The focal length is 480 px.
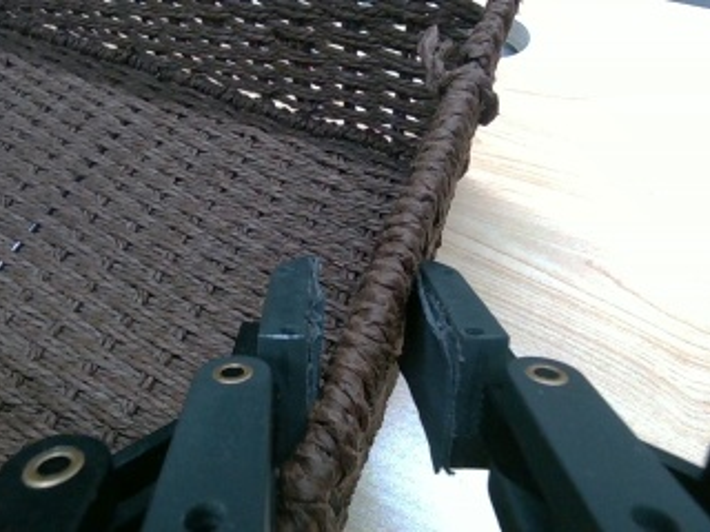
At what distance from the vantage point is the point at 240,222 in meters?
0.215

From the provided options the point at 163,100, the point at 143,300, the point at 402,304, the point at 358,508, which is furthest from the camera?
the point at 163,100

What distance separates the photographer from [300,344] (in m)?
0.077

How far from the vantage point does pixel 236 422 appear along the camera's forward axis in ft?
0.199

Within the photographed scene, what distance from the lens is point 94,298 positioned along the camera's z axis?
19.2cm

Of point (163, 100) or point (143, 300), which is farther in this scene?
point (163, 100)

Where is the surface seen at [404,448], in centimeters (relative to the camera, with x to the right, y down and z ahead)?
(1.8, 6.9, 18.4)

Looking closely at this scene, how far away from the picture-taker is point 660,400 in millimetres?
197

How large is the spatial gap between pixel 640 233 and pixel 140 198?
0.776 ft

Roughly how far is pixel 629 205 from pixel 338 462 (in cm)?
23.0

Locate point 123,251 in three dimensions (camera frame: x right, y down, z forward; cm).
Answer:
(-10.1, -0.6, 20.4)

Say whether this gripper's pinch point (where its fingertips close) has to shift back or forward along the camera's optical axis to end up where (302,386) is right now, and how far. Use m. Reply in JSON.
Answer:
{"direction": "back", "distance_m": 0.036}

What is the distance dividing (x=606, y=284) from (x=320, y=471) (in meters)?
0.193

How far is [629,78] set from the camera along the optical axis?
29.8 centimetres

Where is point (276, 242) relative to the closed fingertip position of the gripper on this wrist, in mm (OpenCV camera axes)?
(-36, -17, 98)

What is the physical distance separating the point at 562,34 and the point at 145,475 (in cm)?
35.3

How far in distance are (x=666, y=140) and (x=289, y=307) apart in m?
0.270

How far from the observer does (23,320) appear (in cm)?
18.6

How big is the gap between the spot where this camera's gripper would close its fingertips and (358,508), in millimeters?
100

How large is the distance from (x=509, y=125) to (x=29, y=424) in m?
0.269

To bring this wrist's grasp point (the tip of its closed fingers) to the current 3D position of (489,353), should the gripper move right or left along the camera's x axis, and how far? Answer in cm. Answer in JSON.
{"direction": "right", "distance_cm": 2.0}

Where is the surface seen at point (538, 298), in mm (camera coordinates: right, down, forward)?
(80, 14, 219)

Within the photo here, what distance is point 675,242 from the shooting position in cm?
23.7

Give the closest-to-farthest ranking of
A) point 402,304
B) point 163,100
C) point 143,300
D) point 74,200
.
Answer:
point 402,304 → point 143,300 → point 74,200 → point 163,100

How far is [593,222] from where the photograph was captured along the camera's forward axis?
24.2 cm

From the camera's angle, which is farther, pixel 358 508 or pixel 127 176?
pixel 127 176

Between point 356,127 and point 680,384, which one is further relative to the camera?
point 356,127
